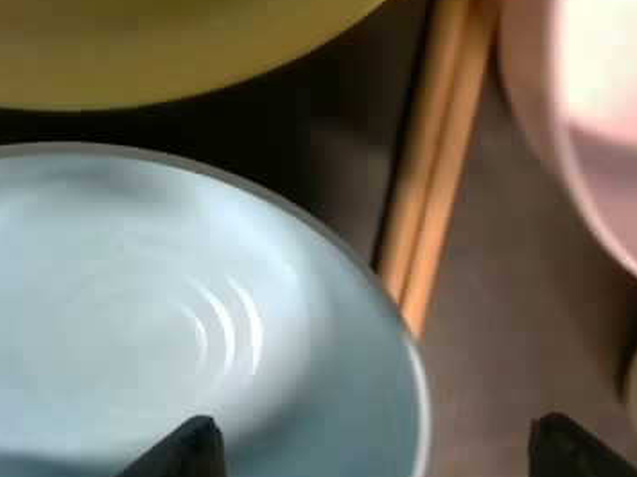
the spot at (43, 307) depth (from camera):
14.2 centimeters.
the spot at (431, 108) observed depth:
13.4 centimeters.
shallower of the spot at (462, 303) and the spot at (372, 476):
The spot at (372, 476).
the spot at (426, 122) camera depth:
13.5 centimeters.
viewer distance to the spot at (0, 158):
9.4 centimeters.
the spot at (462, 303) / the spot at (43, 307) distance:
10.5 centimeters.
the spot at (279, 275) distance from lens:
14.6 centimeters.
